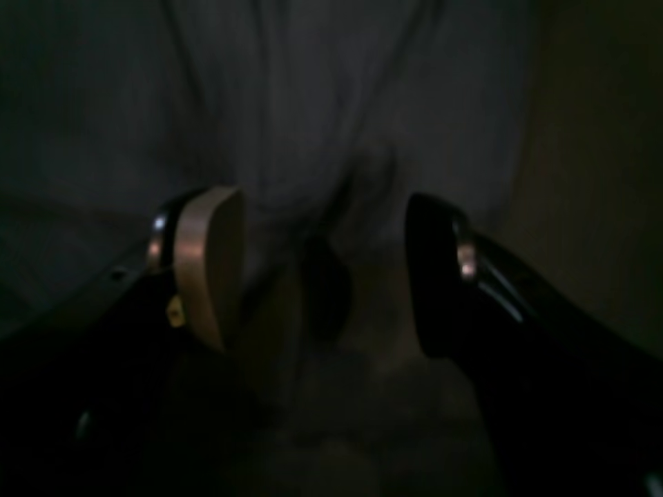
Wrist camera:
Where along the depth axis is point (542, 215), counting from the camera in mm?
165

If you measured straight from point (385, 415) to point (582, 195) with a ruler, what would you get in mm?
132

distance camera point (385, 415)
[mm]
183

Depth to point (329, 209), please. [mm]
185

